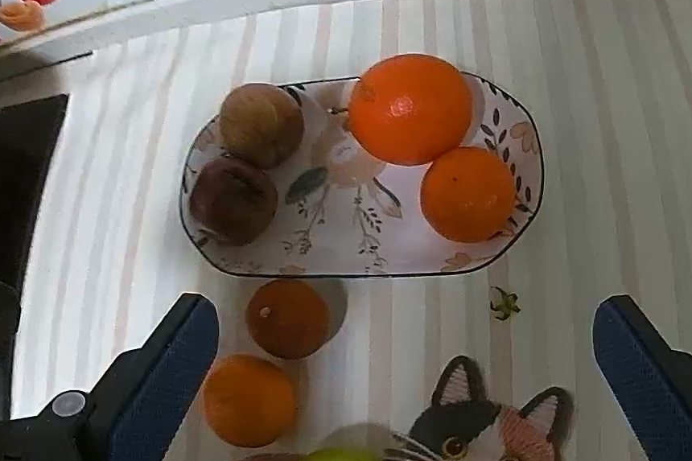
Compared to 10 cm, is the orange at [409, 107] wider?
No.
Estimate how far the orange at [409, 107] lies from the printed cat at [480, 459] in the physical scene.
Approximately 23.7 cm.
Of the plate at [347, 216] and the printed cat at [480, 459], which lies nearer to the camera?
The printed cat.
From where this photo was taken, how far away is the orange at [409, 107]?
Approximately 31.5 cm.
